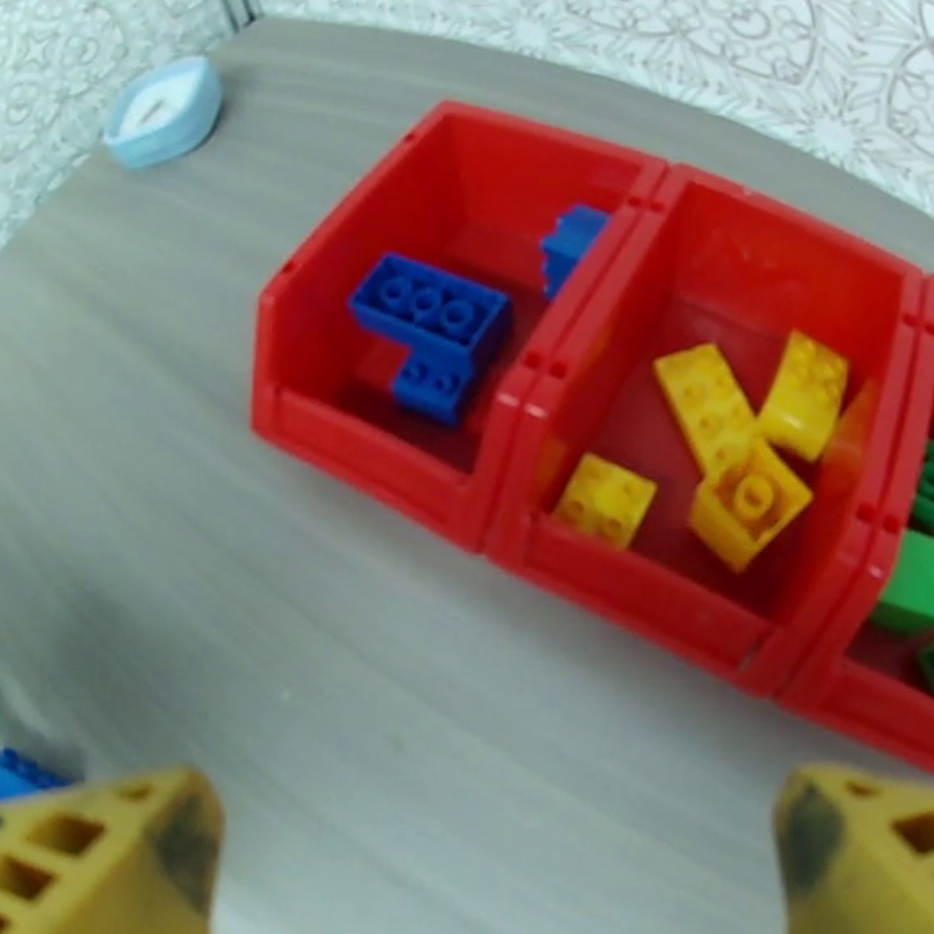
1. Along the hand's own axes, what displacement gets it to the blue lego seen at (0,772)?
0.244 meters to the left, 0.143 meters down, 0.077 meters forward.
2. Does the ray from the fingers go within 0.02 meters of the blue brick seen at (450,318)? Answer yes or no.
No.
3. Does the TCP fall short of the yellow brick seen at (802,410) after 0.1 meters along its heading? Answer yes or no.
Yes.
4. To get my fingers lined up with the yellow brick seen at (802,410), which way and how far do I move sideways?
0.123 meters to the right.
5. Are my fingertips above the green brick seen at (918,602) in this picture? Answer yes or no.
No.
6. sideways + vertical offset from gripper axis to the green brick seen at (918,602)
0.157 meters to the right, 0.060 meters down.
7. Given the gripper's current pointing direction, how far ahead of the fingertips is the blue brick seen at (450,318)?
About 0.224 meters.
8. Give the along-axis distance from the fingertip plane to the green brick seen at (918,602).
About 0.118 meters.
